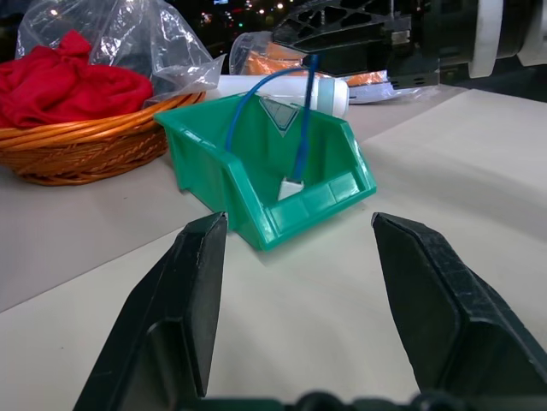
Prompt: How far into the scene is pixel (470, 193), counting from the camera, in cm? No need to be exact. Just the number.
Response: 32

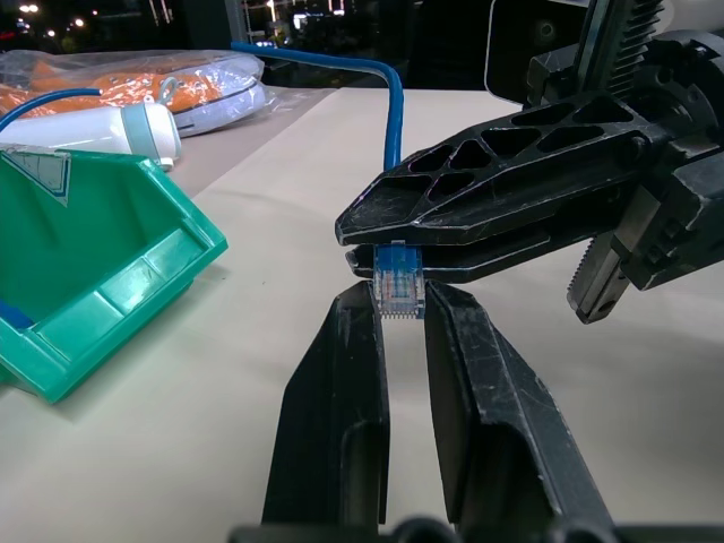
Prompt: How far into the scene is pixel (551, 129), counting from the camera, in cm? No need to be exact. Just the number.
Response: 10

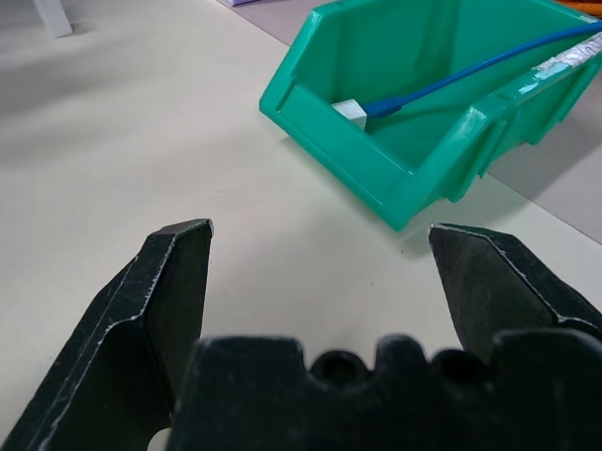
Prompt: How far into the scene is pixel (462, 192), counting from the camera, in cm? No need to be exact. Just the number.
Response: 20

